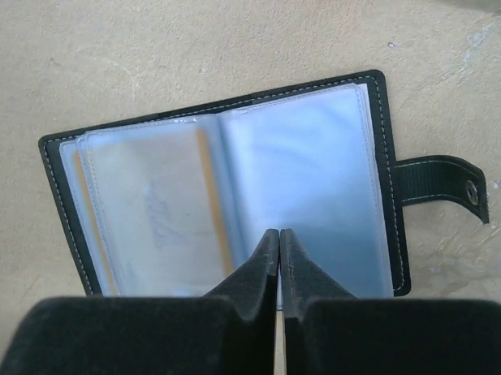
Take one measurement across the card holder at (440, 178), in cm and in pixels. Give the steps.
True span ≈ 19.7 cm
Edges: (69, 244), (472, 166)
Span in pixels = √((472 − 69)² + (244 − 166)²) = 410 px
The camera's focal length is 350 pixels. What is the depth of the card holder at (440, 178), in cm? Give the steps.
Depth = focal length × true span ÷ span in pixels = 350 × 19.7 ÷ 410 = 16.8 cm
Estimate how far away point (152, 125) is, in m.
0.156
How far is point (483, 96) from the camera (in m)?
0.154
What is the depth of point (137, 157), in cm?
16.0
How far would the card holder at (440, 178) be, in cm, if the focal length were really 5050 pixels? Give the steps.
Depth = focal length × true span ÷ span in pixels = 5050 × 19.7 ÷ 410 = 242.6 cm
